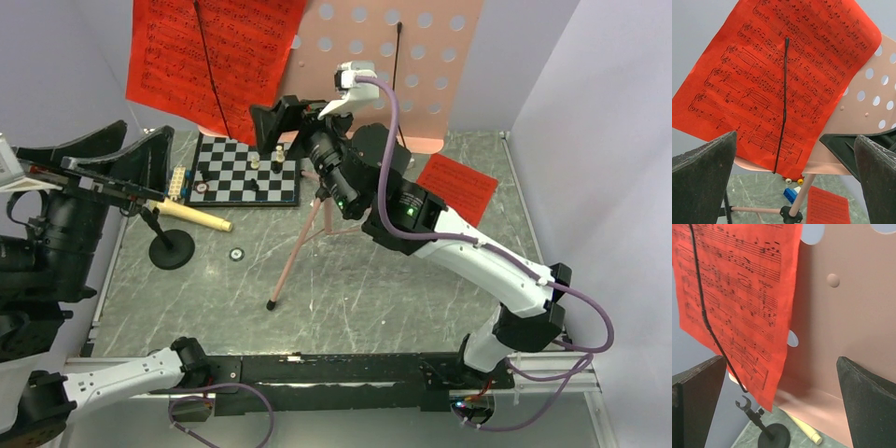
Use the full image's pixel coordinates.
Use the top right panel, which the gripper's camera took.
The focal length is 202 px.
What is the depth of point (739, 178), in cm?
89.2
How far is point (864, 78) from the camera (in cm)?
36.6
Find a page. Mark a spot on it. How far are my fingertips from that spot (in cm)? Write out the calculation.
Where the fingertips would meet: pixel (795, 137), depth ≈ 14.9 cm
Page: pixel (779, 79), depth ≈ 29.3 cm
Ahead = object depth - fingertip depth = 29.3 - 14.9 = 14.4 cm
Right of the fingertips ≈ -2.9 cm
Down from the fingertips ≈ -6.6 cm
Distance = √(ahead² + right² + down²) = √(14.4² + (-2.9)² + (-6.6)²) = 16.1 cm
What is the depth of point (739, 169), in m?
0.908
